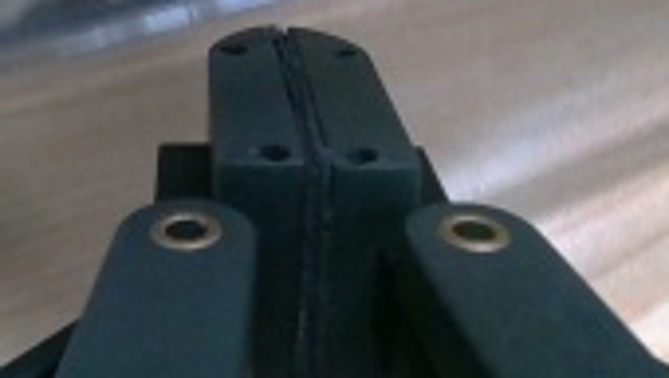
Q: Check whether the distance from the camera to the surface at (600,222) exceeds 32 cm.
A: no
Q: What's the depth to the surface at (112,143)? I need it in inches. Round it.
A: 6
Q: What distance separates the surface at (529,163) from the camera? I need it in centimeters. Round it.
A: 19
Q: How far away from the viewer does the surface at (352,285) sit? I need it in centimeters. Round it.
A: 9
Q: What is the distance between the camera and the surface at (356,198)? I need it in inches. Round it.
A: 4
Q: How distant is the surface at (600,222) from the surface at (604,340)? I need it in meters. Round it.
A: 0.13
